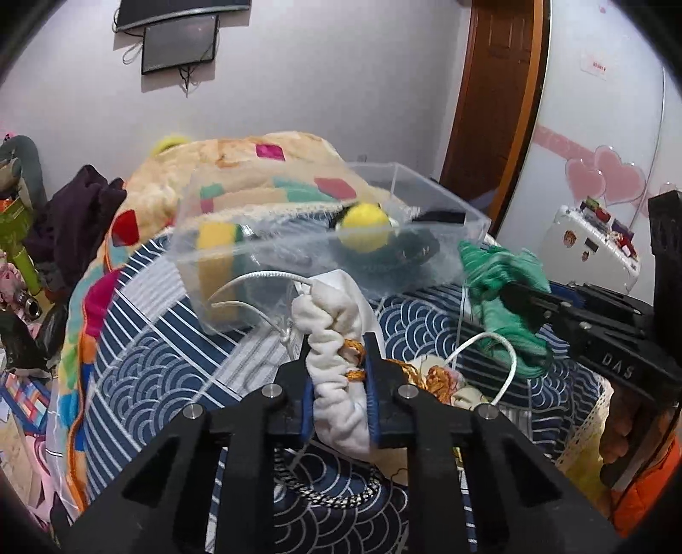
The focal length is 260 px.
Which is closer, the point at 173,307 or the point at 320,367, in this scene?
the point at 320,367

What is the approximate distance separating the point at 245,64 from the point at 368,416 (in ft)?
5.133

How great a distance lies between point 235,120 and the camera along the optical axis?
1179mm

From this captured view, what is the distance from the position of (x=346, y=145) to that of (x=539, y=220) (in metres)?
1.291

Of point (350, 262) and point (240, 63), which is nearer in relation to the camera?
point (350, 262)

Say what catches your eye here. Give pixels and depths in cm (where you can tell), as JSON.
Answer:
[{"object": "fuzzy yellow ball", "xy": [366, 225]}, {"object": "fluffy blanket", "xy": [239, 170]}, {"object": "soft white pouch", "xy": [336, 341], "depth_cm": 10.2}, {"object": "thin white string", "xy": [268, 274]}, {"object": "clear box", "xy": [431, 187]}, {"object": "yellow sponge", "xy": [215, 252], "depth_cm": 13.0}]

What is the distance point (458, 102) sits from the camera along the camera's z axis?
1681 millimetres

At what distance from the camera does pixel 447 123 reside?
1858 millimetres

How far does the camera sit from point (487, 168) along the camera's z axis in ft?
5.505

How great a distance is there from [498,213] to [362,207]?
4.130ft

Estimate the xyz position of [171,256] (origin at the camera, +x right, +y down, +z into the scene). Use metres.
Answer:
(-0.093, -0.011, 0.121)

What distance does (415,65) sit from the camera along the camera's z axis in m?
1.408

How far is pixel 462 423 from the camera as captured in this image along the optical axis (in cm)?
6.5

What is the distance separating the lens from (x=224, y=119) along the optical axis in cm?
114.0

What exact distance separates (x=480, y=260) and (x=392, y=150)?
1.968 m

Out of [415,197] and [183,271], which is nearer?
[183,271]

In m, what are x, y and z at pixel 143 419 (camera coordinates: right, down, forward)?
(-0.124, 0.089, 0.110)

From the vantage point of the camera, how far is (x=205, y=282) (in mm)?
139
